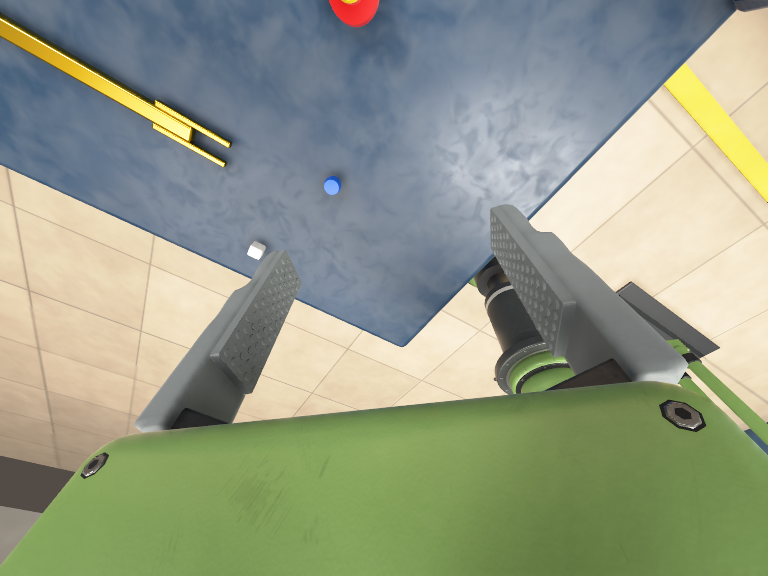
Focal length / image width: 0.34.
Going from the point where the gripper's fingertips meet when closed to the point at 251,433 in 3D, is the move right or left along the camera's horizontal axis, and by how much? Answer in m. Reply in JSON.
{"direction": "left", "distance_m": 0.025}

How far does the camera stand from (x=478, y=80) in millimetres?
329

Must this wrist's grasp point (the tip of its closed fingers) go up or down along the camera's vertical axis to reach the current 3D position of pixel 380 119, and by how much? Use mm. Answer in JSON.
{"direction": "up", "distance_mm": 190}

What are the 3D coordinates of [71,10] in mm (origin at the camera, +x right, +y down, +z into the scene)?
(-335, -298, 305)

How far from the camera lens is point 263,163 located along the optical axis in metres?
0.39

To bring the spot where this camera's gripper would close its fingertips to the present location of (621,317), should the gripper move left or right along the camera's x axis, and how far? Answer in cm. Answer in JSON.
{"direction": "right", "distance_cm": 5.3}

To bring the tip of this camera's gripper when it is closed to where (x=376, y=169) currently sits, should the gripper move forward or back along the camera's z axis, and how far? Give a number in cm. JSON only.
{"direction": "forward", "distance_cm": 24.5}

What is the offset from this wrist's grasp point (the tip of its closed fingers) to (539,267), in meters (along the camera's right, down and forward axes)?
(0.047, 0.014, -0.057)

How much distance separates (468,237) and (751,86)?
4.712ft

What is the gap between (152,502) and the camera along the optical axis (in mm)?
44

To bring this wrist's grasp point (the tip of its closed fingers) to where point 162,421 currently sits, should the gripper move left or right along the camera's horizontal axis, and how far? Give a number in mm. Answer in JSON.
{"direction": "left", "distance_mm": 58}

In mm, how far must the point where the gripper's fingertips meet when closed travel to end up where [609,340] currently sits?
100

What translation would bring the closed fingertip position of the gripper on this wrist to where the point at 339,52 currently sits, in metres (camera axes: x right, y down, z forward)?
(-0.051, -0.243, 0.173)

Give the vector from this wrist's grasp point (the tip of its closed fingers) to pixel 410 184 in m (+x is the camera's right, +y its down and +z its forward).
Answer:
(0.036, -0.126, 0.255)

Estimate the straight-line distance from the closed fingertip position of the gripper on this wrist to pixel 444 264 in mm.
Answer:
346

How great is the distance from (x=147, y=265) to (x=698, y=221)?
2.73 m

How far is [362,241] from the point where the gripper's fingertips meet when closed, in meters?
0.32

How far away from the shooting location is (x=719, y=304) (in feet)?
5.13

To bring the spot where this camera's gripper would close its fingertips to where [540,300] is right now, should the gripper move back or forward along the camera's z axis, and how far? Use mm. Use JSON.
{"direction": "back", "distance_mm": 58}

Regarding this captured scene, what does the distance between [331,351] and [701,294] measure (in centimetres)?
212.7
